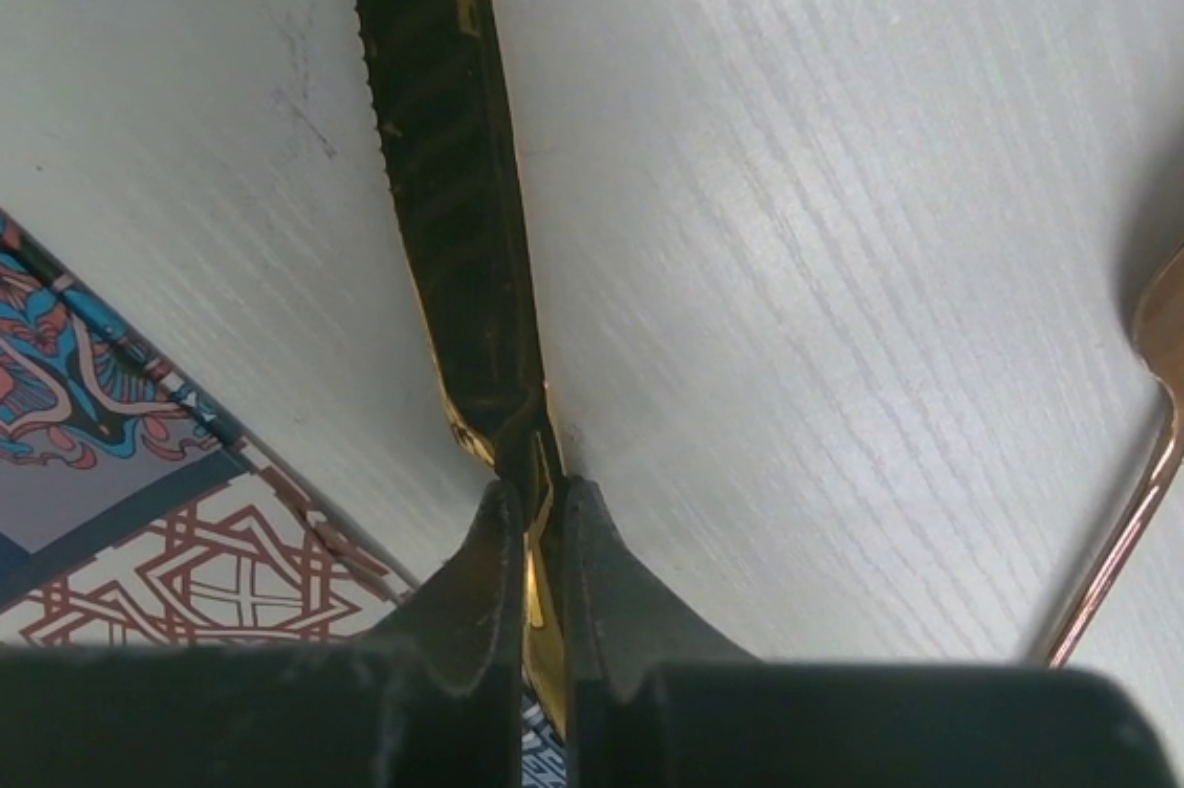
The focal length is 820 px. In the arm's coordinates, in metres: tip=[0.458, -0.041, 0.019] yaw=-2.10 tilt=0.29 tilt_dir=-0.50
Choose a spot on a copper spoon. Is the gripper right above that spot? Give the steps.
Copper spoon: at (1178, 315)
Going straight down, the gripper lands at: (547, 488)
Error right in the picture: about 0.095 m
Error up in the picture: about 0.039 m
Picture right, in the arm's axes = (cos(yaw), sin(yaw)) = (cos(-2.10), sin(-2.10)) = (-0.505, -0.863)
Picture up, in the arm's axes = (-sin(yaw), cos(yaw)) = (0.863, -0.505)
Move = error right * picture right + error up * picture up = 0.095 * (-0.505, -0.863) + 0.039 * (0.863, -0.505) = (-0.014, -0.102) m
New position = tip + move = (0.458, -0.041) + (-0.014, -0.102) = (0.444, -0.143) m
Length of the move = sqrt((-0.014)^2 + (-0.102)^2) = 0.103 m
Lined up (within 0.02 m)? 0.103 >= 0.02, so no
